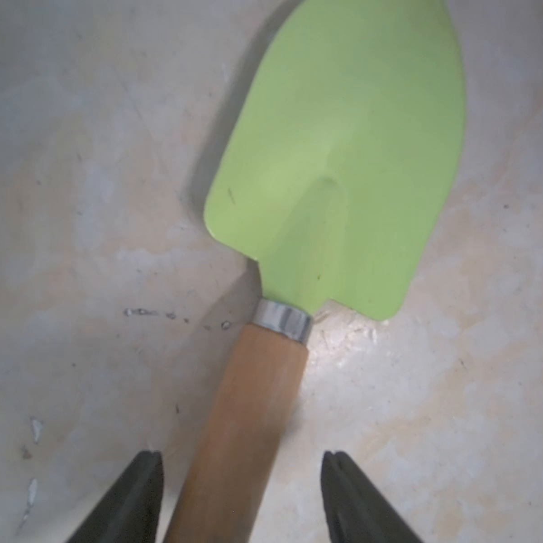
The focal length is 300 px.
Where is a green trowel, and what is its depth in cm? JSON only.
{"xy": [339, 164], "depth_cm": 9.3}
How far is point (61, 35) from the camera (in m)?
0.083
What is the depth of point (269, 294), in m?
0.090
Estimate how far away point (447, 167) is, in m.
0.098
